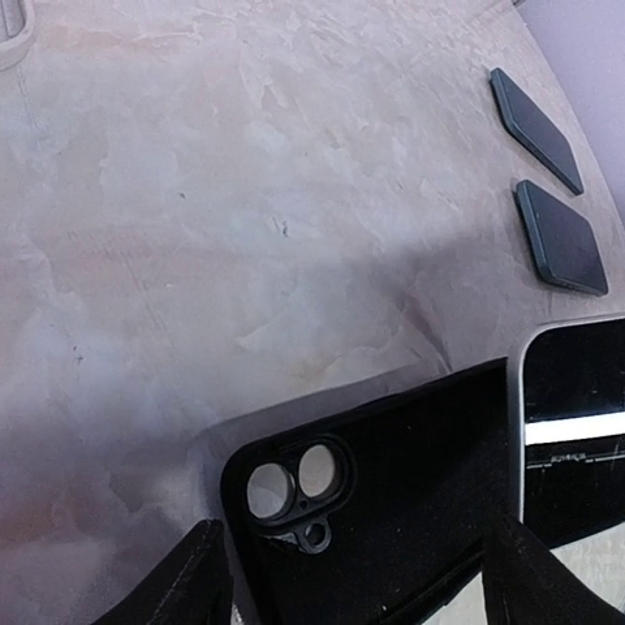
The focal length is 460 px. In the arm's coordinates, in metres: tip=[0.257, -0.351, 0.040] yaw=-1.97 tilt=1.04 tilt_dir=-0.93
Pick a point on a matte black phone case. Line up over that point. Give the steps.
Matte black phone case: pixel (429, 448)
Where the gripper would land: (280, 531)
Offset right in the image ≈ 0.062 m
Offset up in the image ≈ 0.026 m
Image right, in the arm's axes = (cos(yaw), sin(yaw)) = (cos(-1.97), sin(-1.97)) = (-0.389, -0.921)
Image up, in the arm's axes = (-sin(yaw), cos(yaw)) = (0.921, -0.389)
Move = offset right × image right + offset up × image up = 0.062 × (-0.389, -0.921) + 0.026 × (0.921, -0.389) = (0.000, -0.067) m
New position = tip + move = (0.257, -0.351) + (0.000, -0.067) = (0.257, -0.418) m
Length of the move = √(0.000² + (-0.067)²) = 0.067 m
Lined up to begin with (within 0.02 m)? 0.067 ≥ 0.02, so no
